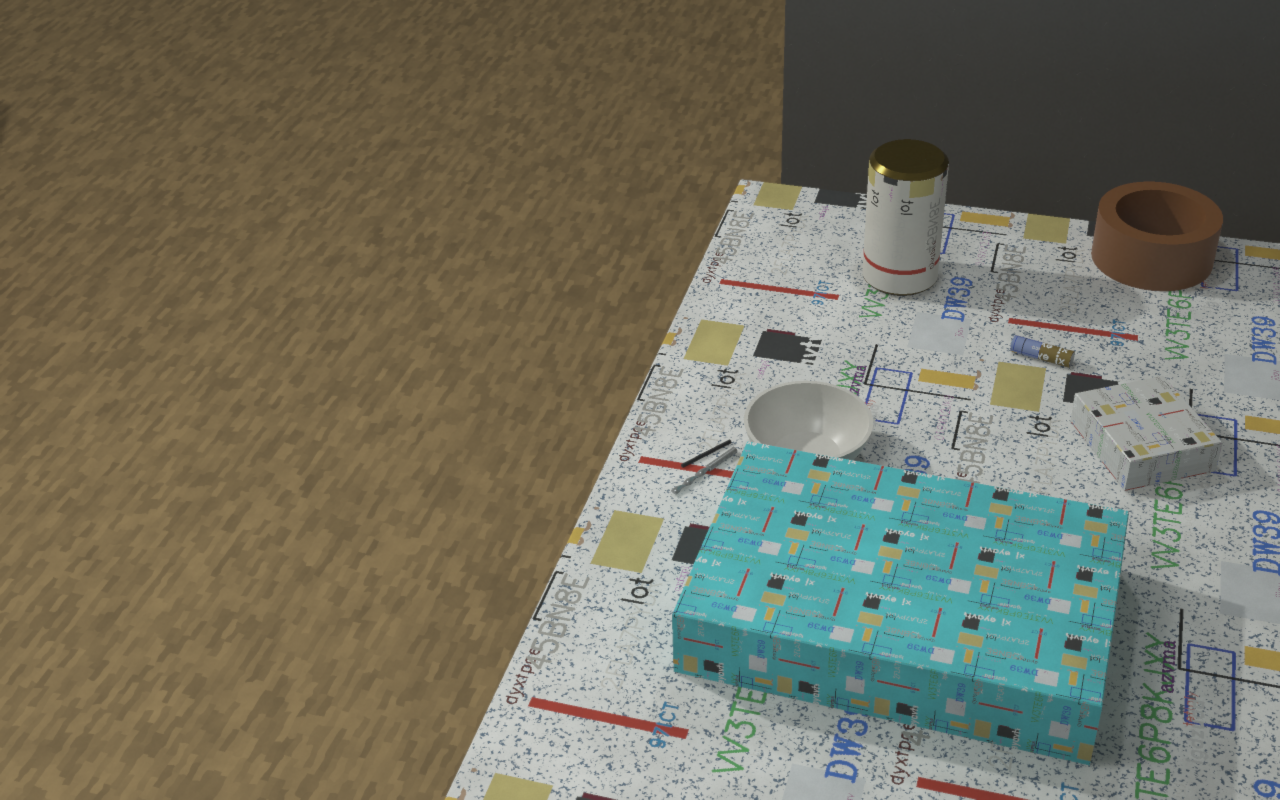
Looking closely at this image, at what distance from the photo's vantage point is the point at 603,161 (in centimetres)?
345.9

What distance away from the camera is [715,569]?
1058 millimetres

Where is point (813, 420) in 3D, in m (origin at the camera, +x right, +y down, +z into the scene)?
(0.135, 0.016, 1.250)

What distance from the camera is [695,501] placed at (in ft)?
3.919

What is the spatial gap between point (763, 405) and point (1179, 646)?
353 millimetres

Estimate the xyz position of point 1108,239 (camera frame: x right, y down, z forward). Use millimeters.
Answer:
(407, -139, 1394)

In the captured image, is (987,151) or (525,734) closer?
(525,734)

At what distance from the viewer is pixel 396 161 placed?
11.448ft

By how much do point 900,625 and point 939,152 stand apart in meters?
0.492

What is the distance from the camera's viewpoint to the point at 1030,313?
1.370 meters

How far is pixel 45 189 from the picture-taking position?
3.444 metres

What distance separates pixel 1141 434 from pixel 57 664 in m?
1.722

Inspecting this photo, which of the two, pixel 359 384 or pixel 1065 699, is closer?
pixel 1065 699

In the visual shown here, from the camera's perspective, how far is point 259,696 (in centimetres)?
228.6

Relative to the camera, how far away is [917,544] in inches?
42.14

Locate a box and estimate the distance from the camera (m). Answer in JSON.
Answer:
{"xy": [1145, 433], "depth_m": 1.194}

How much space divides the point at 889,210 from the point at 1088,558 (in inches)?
15.79

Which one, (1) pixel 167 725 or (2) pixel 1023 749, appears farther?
(1) pixel 167 725
